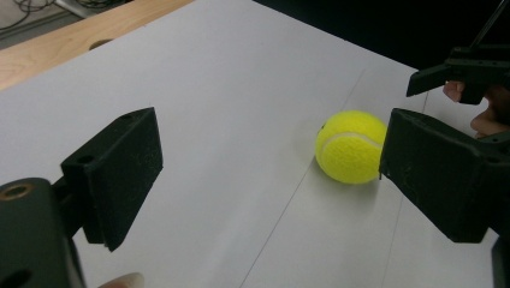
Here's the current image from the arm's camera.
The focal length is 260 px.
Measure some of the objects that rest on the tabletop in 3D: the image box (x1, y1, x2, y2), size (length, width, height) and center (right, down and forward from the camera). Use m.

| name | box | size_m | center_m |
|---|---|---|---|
| yellow tennis ball | [315, 110, 387, 184] | [0.051, 0.047, 0.065] | [0.078, 0.010, 0.234] |

